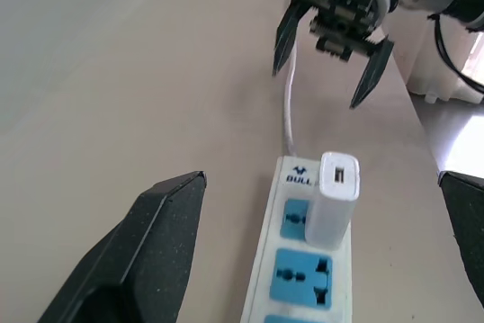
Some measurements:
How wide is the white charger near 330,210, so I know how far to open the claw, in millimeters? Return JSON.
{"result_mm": 22}

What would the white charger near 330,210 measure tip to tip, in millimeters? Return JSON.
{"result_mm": 57}

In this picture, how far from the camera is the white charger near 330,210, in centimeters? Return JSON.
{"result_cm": 19.5}

